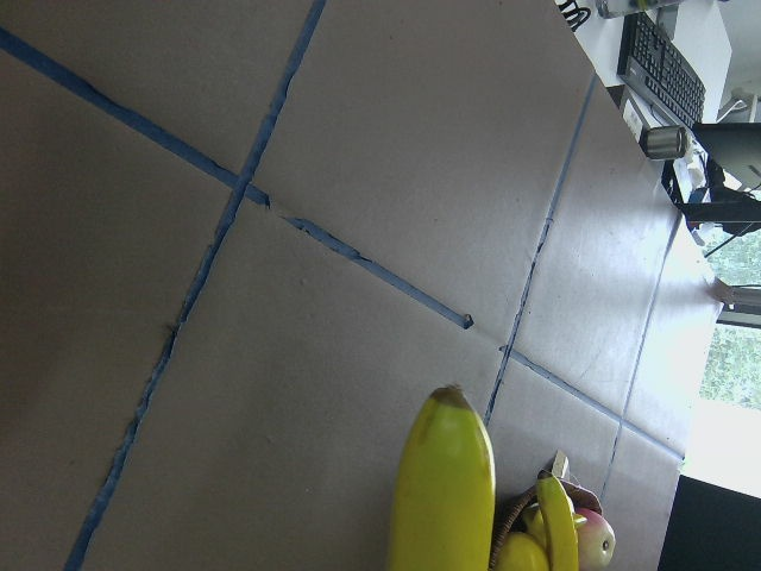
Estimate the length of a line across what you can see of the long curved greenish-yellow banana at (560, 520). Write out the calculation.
Actual size ≈ 3.2 cm
Opposite edges: (544, 523), (572, 518)
Apparent size = √((572 − 544)² + (523 − 518)²) = 28 px
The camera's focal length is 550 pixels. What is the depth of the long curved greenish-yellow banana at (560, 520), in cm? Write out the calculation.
Depth = focal length × actual size / apparent size = 550 × 3.2 / 28 = 62.9 cm
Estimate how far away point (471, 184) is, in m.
0.578
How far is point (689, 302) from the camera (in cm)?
111.6
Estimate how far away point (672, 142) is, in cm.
94.9
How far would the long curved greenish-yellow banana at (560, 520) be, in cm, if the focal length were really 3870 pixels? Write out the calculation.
Depth = focal length × actual size / apparent size = 3870 × 3.2 / 28 = 442.3 cm
